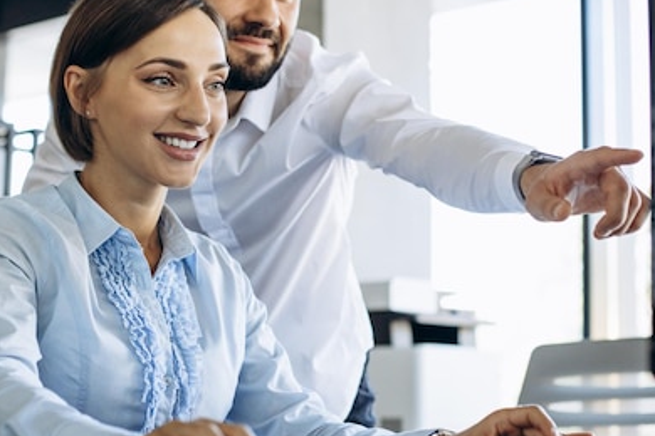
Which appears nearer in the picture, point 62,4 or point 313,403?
point 313,403

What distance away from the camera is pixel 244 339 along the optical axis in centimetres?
138

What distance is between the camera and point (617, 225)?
4.52ft

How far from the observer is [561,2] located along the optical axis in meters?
5.25

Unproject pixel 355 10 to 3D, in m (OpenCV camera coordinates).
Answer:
(0.11, -0.79, 5.13)

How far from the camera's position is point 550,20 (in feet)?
17.2

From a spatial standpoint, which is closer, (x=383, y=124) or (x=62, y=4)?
(x=383, y=124)

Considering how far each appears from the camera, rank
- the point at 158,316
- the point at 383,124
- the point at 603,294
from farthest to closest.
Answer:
the point at 603,294, the point at 383,124, the point at 158,316

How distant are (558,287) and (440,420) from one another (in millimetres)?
1059

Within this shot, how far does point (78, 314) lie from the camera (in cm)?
120

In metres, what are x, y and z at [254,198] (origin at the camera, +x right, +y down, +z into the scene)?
(-0.11, -0.03, 2.02)

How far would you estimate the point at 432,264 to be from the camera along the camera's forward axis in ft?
17.5

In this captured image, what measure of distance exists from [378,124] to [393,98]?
6cm

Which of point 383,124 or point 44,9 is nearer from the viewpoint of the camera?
point 383,124

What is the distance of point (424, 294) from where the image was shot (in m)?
4.22

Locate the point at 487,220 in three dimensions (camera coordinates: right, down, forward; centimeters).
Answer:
(62, 1, 516)

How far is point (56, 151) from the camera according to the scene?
6.32ft

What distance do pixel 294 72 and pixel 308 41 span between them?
79mm

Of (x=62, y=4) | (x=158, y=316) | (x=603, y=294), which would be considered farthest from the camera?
(x=62, y=4)

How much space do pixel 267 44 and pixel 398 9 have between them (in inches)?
137

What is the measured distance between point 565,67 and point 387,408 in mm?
1674

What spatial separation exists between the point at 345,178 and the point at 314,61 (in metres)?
0.21

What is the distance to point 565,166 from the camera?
4.80ft
